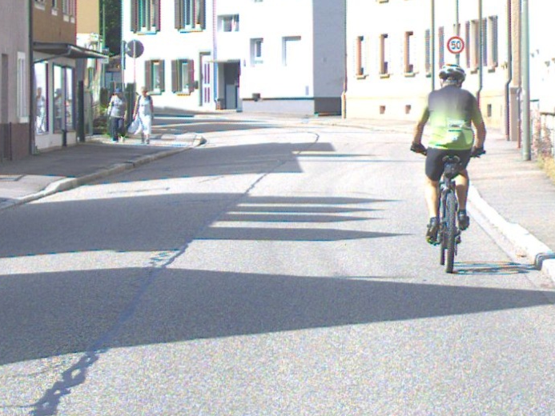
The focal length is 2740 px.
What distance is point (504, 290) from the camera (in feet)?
69.3

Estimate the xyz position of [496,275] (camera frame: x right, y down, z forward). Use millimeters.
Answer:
(1817, 555, 22726)

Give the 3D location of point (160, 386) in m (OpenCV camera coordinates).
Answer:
(-0.60, 0.91, 14.20)

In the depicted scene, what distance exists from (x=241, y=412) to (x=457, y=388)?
1.79 meters

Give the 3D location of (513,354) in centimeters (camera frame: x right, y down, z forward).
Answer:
(138, 85, 1606)

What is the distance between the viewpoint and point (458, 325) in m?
18.1

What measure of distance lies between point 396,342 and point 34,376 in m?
2.89

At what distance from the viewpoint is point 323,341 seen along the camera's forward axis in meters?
16.8

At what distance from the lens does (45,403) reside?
1339cm

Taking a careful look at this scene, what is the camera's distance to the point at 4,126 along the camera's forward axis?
170 ft

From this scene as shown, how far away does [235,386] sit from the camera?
14199 mm

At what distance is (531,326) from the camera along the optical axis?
18098mm

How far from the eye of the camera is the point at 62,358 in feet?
51.1

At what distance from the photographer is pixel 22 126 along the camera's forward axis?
54659mm
